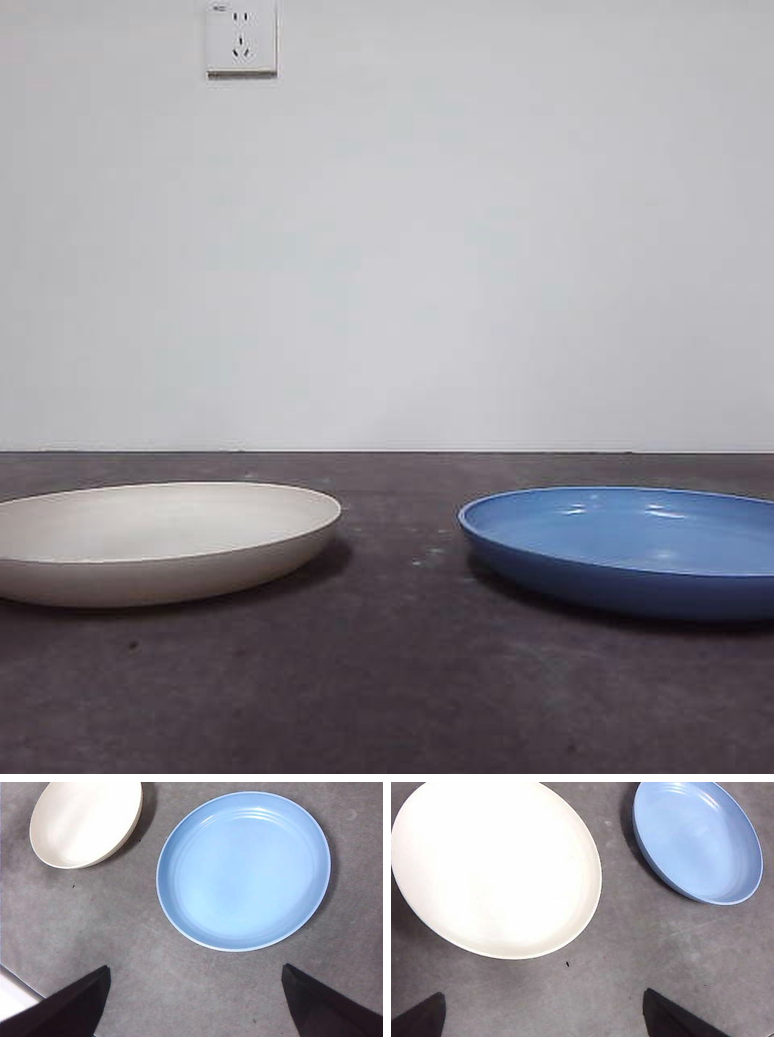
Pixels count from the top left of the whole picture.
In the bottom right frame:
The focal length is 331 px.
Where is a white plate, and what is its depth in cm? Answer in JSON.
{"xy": [495, 862], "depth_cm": 33.9}
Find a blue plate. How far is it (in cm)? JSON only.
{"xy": [697, 834], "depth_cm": 45.8}
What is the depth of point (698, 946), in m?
0.396
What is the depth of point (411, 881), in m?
0.289
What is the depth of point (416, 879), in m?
0.296
